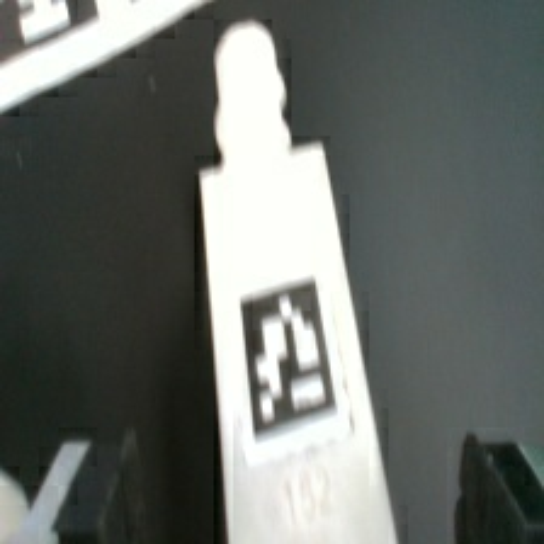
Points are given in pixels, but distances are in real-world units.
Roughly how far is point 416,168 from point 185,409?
10.0cm

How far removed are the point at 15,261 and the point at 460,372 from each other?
152mm

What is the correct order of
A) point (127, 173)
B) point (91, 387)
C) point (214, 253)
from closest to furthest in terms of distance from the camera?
point (214, 253)
point (91, 387)
point (127, 173)

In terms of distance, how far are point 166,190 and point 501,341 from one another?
12.3 centimetres

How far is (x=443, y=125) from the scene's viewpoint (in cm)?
15.7

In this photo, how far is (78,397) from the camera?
4.73 inches

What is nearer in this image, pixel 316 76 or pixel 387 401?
pixel 387 401

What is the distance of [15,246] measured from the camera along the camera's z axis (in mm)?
133

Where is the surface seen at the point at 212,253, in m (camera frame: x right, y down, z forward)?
(-0.017, -0.002, 0.100)

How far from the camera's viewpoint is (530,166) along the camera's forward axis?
15.4cm

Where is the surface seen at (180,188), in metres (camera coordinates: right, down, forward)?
(-0.035, -0.017, 0.143)

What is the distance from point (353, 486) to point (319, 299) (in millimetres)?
27

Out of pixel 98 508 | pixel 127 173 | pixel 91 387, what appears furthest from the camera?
pixel 127 173

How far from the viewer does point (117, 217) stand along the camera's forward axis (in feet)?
0.45

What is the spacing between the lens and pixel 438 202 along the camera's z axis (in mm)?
147

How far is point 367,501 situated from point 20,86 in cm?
15.4

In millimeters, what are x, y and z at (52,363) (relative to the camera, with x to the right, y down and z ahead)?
(-71, 17, 123)

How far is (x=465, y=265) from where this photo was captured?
0.14 m

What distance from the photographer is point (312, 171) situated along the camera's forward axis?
0.354 ft

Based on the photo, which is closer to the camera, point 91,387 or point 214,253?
point 214,253

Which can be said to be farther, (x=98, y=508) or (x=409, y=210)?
(x=409, y=210)

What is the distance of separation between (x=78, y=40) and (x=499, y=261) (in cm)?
17.2

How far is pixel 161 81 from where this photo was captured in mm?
155
